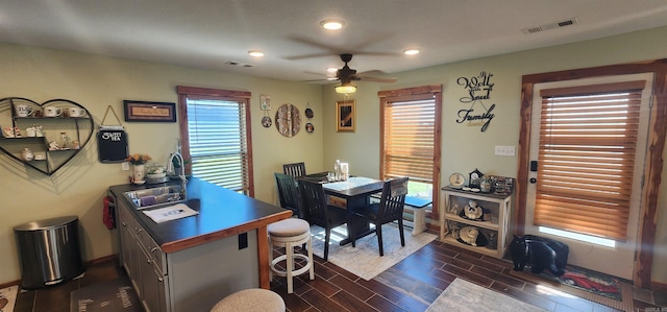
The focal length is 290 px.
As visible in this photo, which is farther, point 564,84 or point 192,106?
point 192,106

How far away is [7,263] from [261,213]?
2838 millimetres

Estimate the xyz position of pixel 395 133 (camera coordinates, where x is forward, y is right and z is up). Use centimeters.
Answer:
(457, 98, 36)

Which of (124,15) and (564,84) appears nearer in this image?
(124,15)

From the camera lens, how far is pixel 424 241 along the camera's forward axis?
12.6ft

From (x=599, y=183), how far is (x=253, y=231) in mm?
3344

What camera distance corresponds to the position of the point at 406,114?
14.4ft

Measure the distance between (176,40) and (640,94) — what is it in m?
4.29

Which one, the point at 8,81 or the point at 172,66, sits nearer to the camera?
the point at 8,81

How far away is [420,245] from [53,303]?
12.4 feet

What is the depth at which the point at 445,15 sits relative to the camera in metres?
2.13

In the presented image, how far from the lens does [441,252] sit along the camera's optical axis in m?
3.53

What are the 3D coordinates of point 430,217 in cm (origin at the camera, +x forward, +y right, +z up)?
(425, 143, -90)

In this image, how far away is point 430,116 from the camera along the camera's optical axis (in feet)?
13.5

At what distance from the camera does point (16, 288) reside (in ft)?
9.18

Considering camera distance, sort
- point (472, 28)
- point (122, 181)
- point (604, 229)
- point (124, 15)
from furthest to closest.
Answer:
point (122, 181) → point (604, 229) → point (472, 28) → point (124, 15)

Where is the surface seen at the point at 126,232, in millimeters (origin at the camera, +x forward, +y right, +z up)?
(2697, -1932, -710)

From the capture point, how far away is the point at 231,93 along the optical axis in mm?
4242

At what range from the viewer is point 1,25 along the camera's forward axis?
224 cm

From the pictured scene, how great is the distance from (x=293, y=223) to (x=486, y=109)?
2715 mm

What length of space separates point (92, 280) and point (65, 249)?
1.31 feet

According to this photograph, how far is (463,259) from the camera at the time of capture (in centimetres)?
334

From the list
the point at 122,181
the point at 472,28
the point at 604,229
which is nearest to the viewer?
the point at 472,28
